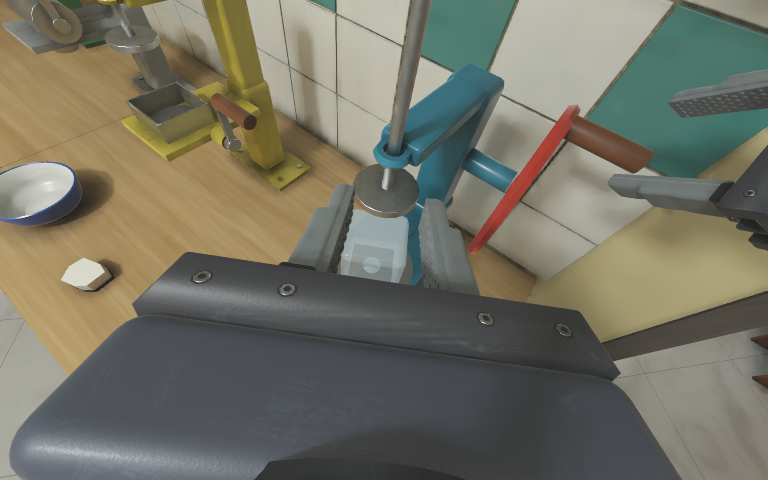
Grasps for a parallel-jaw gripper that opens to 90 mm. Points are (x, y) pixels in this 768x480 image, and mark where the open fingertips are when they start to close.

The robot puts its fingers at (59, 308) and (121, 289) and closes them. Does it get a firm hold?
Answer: No

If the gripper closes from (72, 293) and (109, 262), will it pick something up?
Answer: Yes

